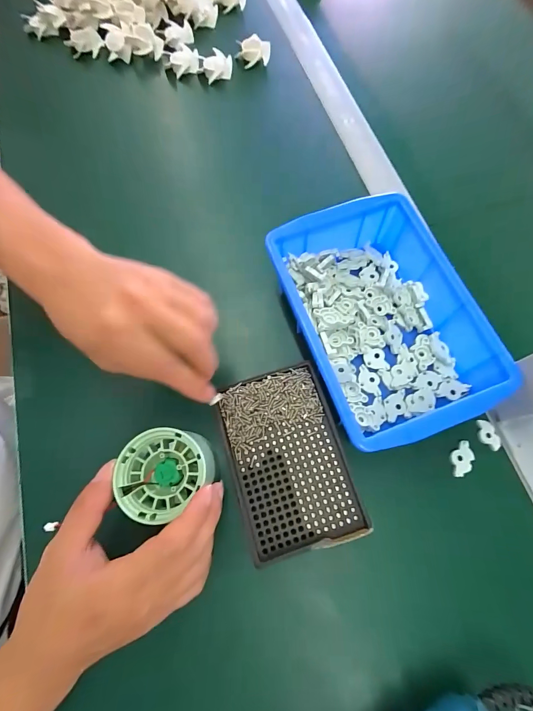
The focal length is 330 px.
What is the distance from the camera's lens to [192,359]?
0.218 metres

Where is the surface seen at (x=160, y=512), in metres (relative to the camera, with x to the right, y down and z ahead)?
(-0.072, 0.111, 0.233)

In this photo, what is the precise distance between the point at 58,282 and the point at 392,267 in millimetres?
281

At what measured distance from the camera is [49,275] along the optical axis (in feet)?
0.718

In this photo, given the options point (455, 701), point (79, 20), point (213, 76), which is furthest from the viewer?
point (79, 20)

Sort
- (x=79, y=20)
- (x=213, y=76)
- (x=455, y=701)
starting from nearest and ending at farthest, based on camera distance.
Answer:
1. (x=455, y=701)
2. (x=213, y=76)
3. (x=79, y=20)

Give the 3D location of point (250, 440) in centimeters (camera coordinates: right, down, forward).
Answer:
(-1.0, 7.1, 27.1)

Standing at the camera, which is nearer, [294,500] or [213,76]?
[294,500]

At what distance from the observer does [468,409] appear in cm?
22.4

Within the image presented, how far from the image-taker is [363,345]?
0.288 meters

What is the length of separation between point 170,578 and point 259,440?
108mm

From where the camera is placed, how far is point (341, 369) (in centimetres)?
27.6

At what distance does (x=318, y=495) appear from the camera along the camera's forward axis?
0.834ft

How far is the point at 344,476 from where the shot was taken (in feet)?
0.843

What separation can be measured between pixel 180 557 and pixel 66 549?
0.240 ft

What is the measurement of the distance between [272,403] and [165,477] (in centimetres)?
9.8

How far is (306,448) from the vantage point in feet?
0.876

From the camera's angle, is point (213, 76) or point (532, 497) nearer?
point (532, 497)

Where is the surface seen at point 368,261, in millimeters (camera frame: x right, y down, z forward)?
(105, -93, 323)

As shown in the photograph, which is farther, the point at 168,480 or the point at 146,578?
the point at 168,480

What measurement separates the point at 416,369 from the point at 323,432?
0.103m

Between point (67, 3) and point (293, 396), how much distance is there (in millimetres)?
671

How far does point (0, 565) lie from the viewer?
28.8 cm
